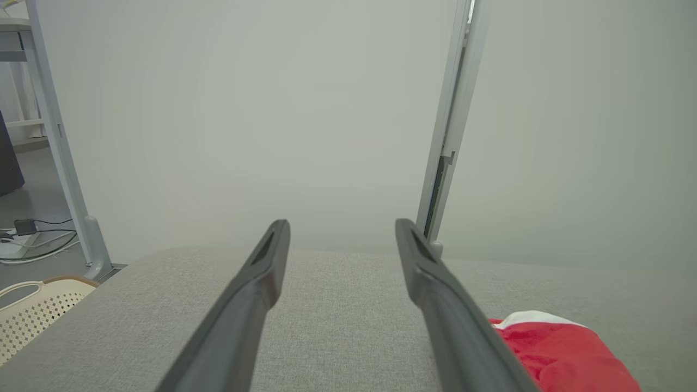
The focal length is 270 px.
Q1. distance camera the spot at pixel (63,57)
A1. 60.7 cm

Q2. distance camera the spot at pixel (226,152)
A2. 70.7 cm

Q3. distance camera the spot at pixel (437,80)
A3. 63.6 cm

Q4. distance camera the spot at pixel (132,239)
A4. 81.4 cm

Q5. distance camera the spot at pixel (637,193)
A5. 71.1 cm

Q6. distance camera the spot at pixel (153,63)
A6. 61.9 cm

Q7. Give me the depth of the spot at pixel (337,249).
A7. 81.4 cm

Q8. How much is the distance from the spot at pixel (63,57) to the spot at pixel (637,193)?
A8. 156.7 cm

